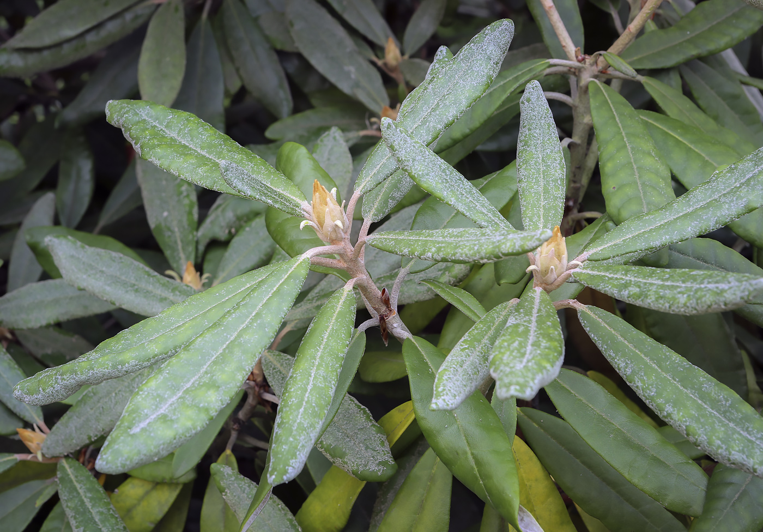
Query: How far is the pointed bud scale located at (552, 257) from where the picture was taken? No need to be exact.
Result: 0.25 meters
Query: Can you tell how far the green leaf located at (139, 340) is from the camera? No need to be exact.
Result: 0.24 meters
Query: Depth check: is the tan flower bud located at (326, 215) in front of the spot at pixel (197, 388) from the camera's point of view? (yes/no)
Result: No
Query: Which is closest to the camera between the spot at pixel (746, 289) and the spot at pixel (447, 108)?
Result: The spot at pixel (746, 289)
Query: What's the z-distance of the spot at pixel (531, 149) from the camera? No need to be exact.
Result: 0.27 meters
